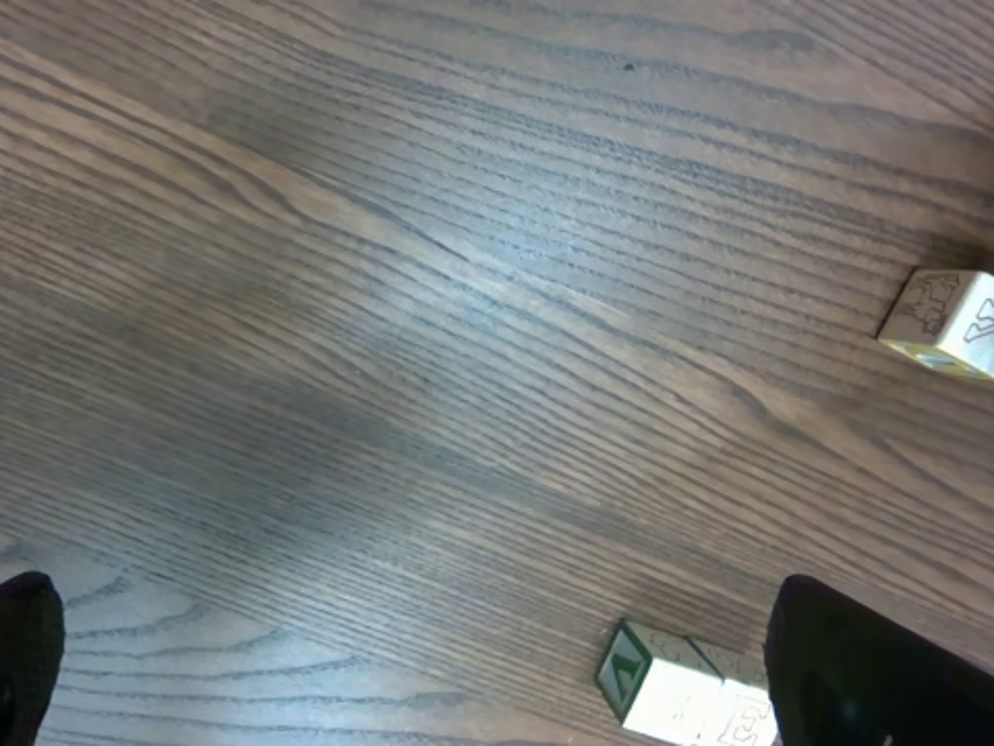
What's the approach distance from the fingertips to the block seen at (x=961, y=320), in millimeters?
150 mm more.
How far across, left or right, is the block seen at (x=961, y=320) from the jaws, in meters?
0.198 m right, roughly.
